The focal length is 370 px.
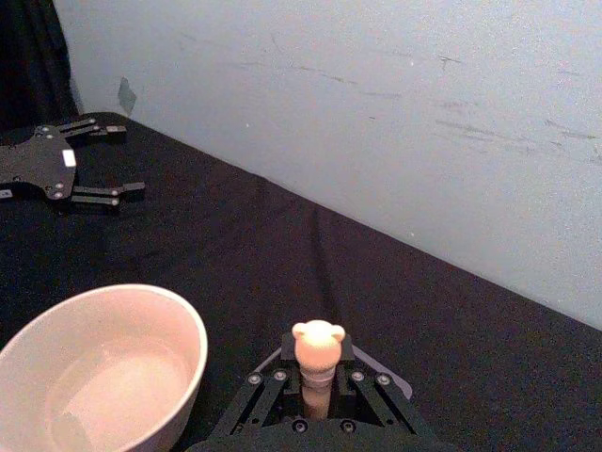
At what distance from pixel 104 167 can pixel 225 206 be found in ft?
0.762

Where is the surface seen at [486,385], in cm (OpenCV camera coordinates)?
(16.3, 13.9, 31.9)

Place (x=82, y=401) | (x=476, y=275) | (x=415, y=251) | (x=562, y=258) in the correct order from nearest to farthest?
(x=82, y=401), (x=562, y=258), (x=476, y=275), (x=415, y=251)

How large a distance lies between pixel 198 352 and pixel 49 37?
32.78 inches

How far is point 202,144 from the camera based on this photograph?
0.654 meters

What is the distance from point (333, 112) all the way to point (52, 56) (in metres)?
0.681

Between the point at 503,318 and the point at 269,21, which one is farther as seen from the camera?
the point at 269,21

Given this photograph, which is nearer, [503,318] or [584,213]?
[584,213]

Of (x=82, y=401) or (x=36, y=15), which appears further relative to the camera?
(x=36, y=15)

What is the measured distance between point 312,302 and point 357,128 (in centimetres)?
22.0

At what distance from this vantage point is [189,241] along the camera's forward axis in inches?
17.71

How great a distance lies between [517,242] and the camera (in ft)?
1.302

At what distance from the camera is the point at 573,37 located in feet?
0.983

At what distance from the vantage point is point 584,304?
38.2cm

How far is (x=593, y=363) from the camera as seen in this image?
0.342 m

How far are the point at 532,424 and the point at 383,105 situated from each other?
33.6 cm

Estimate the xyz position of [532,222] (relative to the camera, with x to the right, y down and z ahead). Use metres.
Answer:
(0.241, -0.004, 0.379)

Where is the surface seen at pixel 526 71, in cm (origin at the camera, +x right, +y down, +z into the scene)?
(20.3, -13.9, 32.8)

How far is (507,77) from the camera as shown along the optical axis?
0.338 m

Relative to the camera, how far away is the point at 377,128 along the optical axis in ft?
1.442

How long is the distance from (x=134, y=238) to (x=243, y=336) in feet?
0.662

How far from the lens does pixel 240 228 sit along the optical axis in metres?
0.476

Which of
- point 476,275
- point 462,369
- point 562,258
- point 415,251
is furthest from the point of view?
point 415,251
